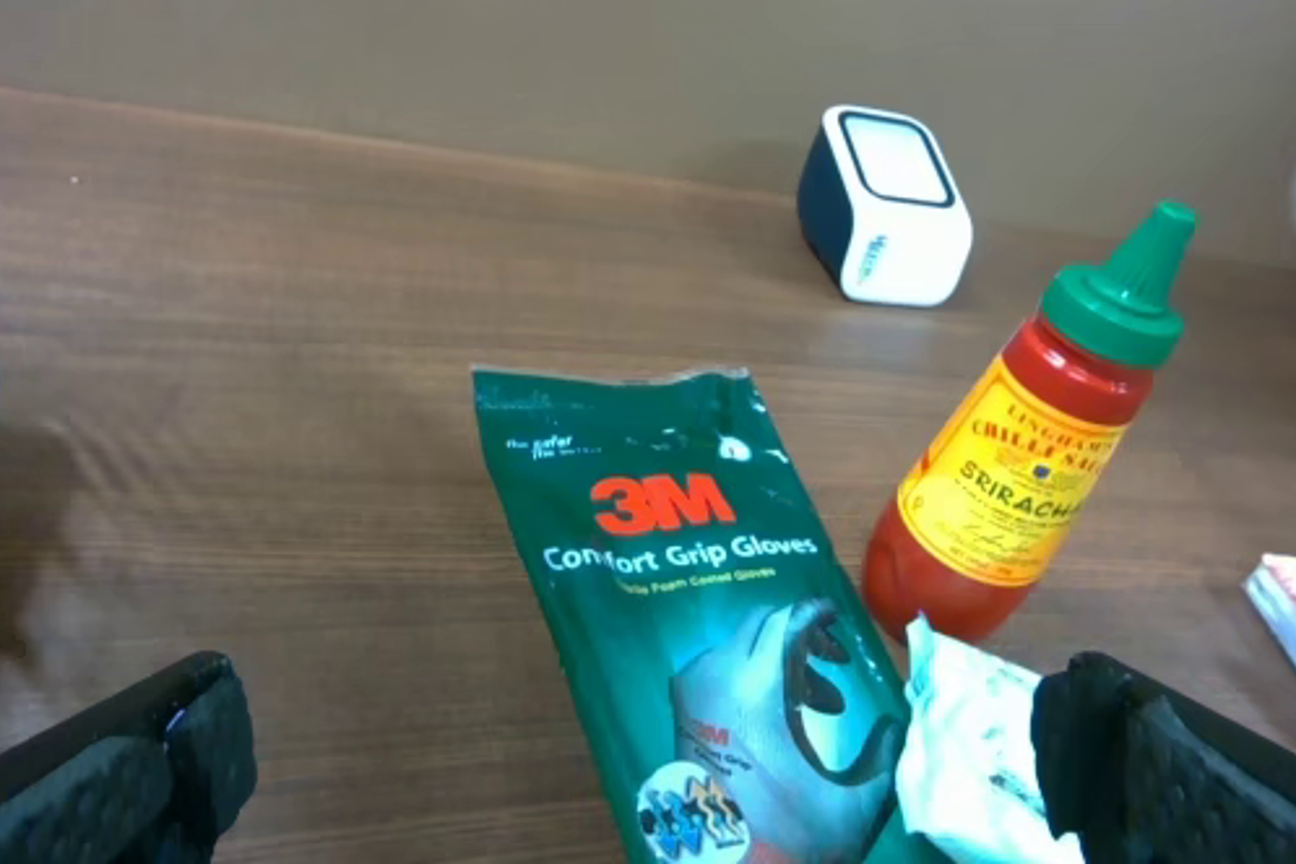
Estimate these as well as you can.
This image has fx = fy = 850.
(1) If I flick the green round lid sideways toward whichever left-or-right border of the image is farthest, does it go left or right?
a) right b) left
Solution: b) left
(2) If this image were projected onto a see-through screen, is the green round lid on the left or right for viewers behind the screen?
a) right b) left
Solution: b) left
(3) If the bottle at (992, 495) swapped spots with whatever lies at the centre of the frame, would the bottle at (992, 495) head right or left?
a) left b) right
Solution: a) left
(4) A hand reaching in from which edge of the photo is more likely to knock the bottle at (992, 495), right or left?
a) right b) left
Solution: a) right
